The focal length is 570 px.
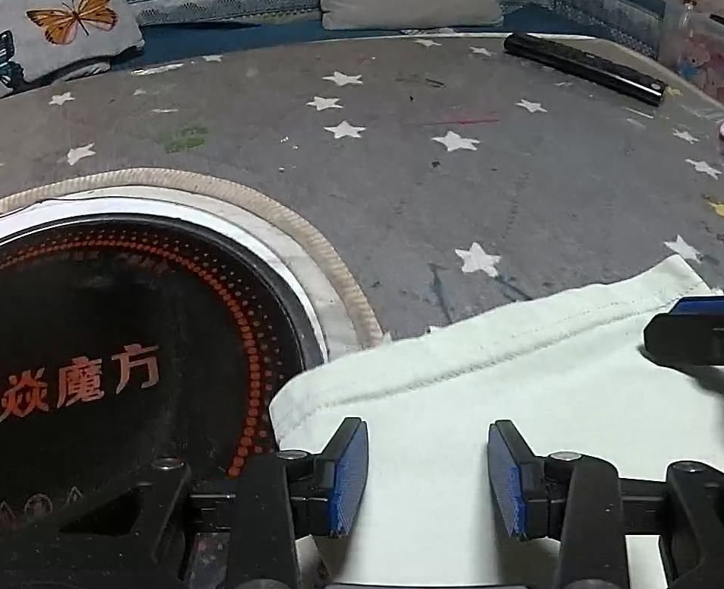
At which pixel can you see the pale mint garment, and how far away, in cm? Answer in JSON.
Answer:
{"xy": [501, 393], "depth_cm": 17.3}

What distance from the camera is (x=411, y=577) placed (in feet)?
0.440

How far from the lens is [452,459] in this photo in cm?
15.8

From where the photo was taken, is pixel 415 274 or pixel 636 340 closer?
pixel 636 340

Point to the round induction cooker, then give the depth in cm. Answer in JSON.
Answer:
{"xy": [67, 393], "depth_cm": 20.1}

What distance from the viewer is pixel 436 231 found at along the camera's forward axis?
0.907ft

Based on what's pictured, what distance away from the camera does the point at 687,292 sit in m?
0.205

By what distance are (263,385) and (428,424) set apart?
72mm

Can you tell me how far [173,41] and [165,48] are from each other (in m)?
0.054

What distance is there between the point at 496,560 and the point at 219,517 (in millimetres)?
83

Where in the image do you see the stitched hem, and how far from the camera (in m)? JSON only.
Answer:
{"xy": [501, 347], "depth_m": 0.185}

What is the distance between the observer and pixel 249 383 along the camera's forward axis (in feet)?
0.689

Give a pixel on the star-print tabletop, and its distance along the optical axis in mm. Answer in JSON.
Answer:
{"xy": [501, 187], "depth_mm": 310}

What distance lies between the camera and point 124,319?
23.1 cm

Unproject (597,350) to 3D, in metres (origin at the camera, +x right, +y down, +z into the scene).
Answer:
(0.081, 0.020, 0.183)

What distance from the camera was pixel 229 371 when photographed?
214 millimetres

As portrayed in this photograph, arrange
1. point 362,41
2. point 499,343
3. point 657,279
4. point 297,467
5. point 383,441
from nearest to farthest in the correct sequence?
point 297,467 → point 383,441 → point 499,343 → point 657,279 → point 362,41

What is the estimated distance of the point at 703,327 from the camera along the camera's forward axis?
0.533 feet

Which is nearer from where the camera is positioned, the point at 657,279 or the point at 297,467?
the point at 297,467

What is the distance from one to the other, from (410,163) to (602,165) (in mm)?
130

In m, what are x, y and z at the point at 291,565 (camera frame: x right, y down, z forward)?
(-0.010, 0.035, 0.067)
